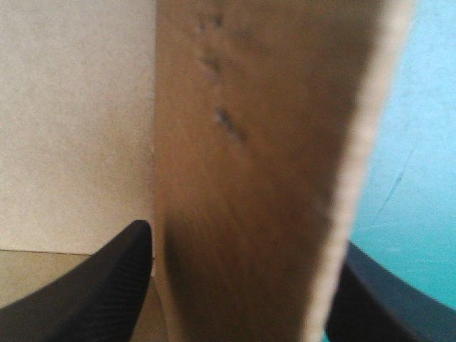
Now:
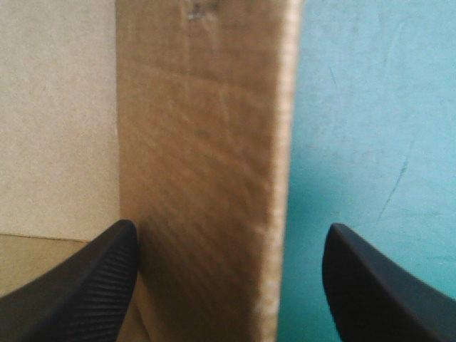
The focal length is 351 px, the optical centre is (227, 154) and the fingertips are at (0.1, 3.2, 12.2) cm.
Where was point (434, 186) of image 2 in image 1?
[429, 195]
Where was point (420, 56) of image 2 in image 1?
[429, 60]
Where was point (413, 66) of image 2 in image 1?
[420, 70]
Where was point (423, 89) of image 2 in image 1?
[428, 96]
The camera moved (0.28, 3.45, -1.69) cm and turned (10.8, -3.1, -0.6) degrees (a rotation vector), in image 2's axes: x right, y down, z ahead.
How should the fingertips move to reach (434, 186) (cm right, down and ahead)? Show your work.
Same point in image 1: (429, 195)
Lens distortion: small
With the camera's turn undone = (429, 195) rotated by (-10.8, 3.1, 0.6) degrees = (464, 270)
Shift in y = 270 - 186 = 84 px
Pixels from centre = 270 - 154 = 116 px
Depth = (focal length * move down - pixels from centre * move ahead) / shift = (351 * 3.45 - 116 * (-1.69)) / 84 = (1210.95 - (-196.04)) / 84 = 1406.99 / 84 = 16.7 cm
Right of the camera = (x - centre x) * depth / focal length = (434 - 227) * 16.7 / 351 = 9.8 cm
Down from the camera = (y - centre y) * depth / focal length = (186 - 154) * 16.7 / 351 = 1.5 cm
From the fingertips = (right, down, depth) - fingertips = (9.8, 1.5, 16.7) - (0.1, 3.2, 12.2) = (9.7, -1.7, 4.5) cm
If I closed now, would that point be between the fingertips? no
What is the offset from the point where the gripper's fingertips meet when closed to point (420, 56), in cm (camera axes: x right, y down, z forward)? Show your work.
Same point in image 1: (429, 60)
Lens distortion: small
With the camera's turn undone = (429, 60) rotated by (-10.8, 3.1, 0.6) degrees = (449, 129)
Shift in y = 129 - 56 = 73 px
Pixels from centre = 129 - 154 = -25 px
Depth = (focal length * move down - pixels from centre * move ahead) / shift = (351 * 3.45 - (-25) * (-1.69)) / 73 = (1210.95 - 42.25) / 73 = 1168.7 / 73 = 16.0 cm
Right of the camera = (x - centre x) * depth / focal length = (420 - 227) * 16.0 / 351 = 8.8 cm
Down from the camera = (y - centre y) * depth / focal length = (56 - 154) * 16.0 / 351 = -4.5 cm
From the fingertips = (right, down, depth) - fingertips = (8.8, -4.5, 16.0) - (0.1, 3.2, 12.2) = (8.7, -7.7, 3.8) cm
If I closed now, would that point be between the fingertips? no
